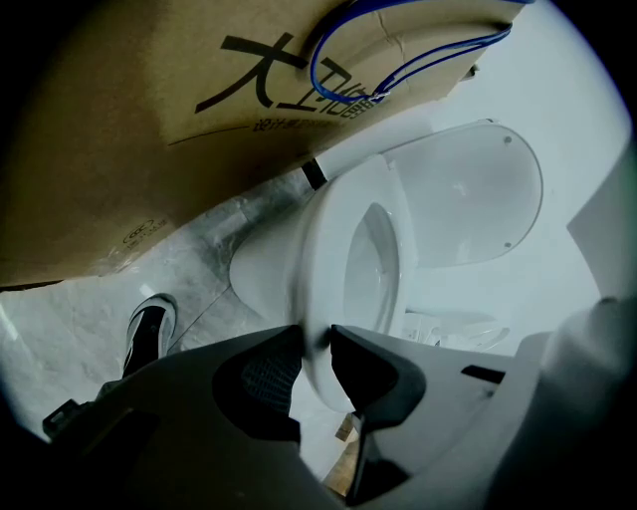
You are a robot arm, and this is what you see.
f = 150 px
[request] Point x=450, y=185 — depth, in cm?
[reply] 27.0 centimetres
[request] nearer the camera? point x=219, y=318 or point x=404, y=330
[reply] Point x=219, y=318
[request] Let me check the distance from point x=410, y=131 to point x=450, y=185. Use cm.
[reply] 30.1 centimetres
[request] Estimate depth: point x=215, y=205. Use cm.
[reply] 39.4 centimetres
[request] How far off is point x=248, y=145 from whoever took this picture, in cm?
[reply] 18.5 centimetres
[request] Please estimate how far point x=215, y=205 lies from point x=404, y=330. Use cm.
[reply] 112.1 centimetres
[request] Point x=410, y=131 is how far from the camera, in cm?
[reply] 39.9 centimetres
